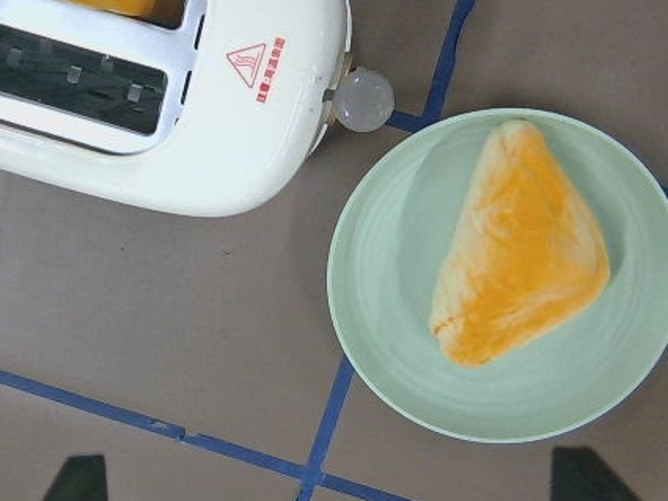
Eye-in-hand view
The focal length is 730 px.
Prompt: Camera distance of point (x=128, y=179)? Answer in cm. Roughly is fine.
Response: 28cm

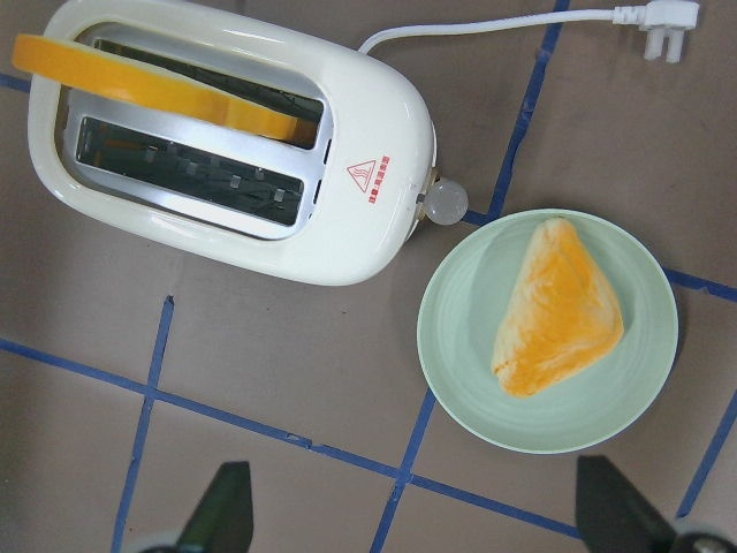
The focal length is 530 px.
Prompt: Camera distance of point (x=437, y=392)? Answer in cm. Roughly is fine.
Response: 44cm

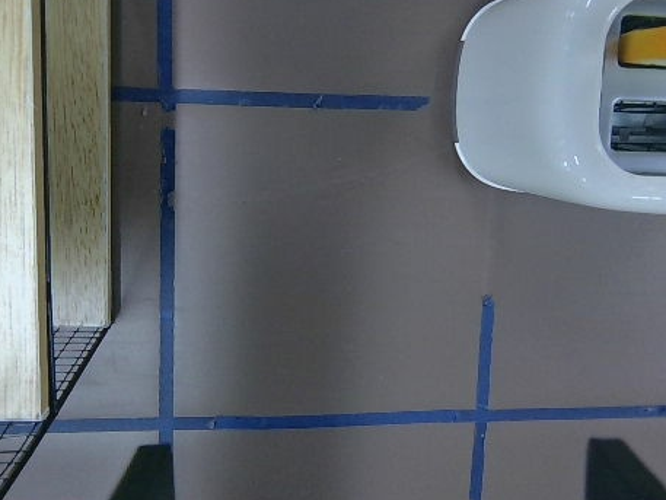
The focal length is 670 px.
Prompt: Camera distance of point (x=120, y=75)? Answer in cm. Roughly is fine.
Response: 45cm

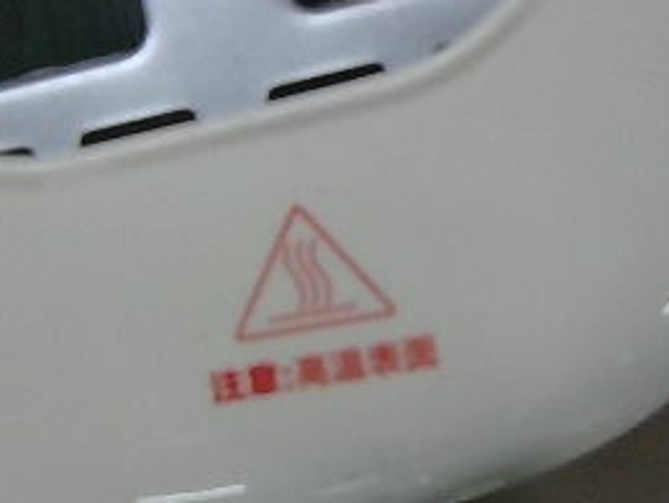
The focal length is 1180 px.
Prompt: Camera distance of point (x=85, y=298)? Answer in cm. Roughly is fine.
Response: 14cm

